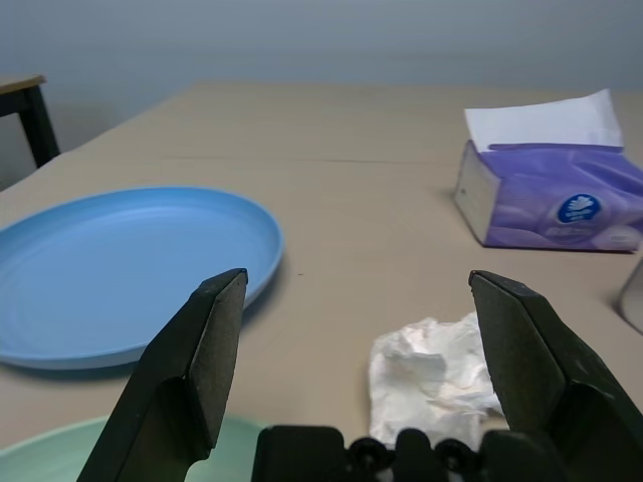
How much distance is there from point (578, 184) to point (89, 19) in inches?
56.05

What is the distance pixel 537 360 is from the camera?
83 millimetres

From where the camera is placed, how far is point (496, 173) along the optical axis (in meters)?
0.286

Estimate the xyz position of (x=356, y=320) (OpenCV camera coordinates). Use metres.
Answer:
(0.020, 0.045, 0.225)

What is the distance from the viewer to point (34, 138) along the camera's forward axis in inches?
40.20

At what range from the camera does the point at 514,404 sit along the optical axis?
0.296ft

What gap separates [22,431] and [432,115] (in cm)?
68.2

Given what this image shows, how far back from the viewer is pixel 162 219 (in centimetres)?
31.3

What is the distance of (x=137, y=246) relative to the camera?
27.9cm

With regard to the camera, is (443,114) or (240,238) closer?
(240,238)

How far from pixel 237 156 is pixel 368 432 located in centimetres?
38.4

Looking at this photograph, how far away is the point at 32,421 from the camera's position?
164mm

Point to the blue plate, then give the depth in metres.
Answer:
(121, 261), 0.263 metres

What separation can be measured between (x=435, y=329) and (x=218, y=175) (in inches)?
12.28

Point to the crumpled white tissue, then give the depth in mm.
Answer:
(432,377), 166 mm

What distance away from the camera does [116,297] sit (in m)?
0.231

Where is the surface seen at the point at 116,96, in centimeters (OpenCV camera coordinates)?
(-69.1, -49.2, 131.5)

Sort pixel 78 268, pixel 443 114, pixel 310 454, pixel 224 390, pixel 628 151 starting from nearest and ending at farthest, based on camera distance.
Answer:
1. pixel 310 454
2. pixel 224 390
3. pixel 78 268
4. pixel 628 151
5. pixel 443 114

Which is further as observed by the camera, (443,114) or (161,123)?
(443,114)
